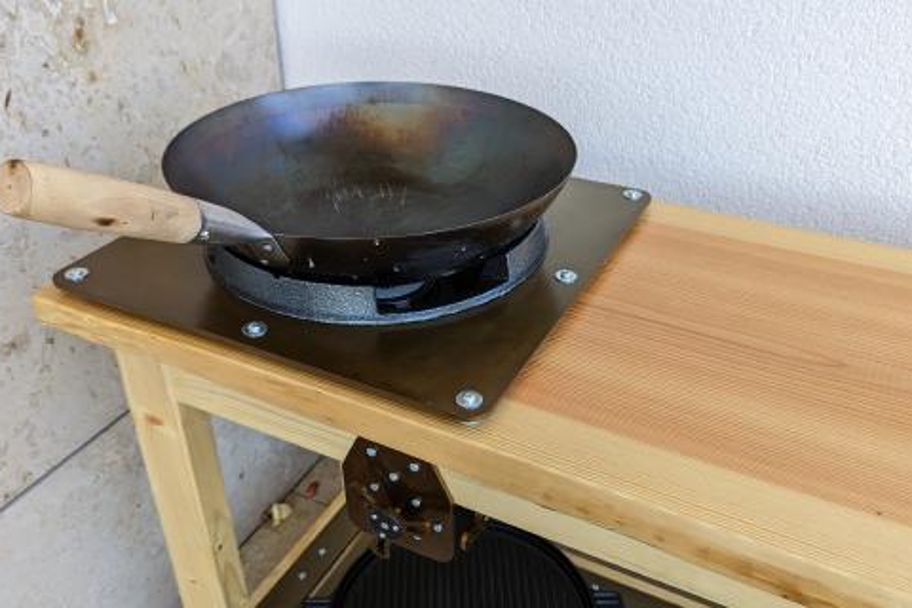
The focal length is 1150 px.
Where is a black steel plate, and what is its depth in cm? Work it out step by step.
Location: (380, 350)
Opposite edges: (61, 287), (574, 299)
Apparent size = √((574 − 61)² + (299 − 287)²) = 513 px
True size ≈ 44.0 cm
Depth = focal length × true size / apparent size = 1150 × 44.0 / 513 = 98.6 cm
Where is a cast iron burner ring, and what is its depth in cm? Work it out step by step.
Location: (380, 299)
Opposite edges: (225, 287), (540, 265)
Apparent size = √((540 − 225)² + (287 − 265)²) = 316 px
True size ≈ 27.2 cm
Depth = focal length × true size / apparent size = 1150 × 27.2 / 316 = 99.0 cm
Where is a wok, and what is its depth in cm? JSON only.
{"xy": [329, 181], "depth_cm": 111.5}
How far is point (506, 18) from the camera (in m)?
1.291
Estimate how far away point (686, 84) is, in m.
1.243
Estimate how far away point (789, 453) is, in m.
0.856
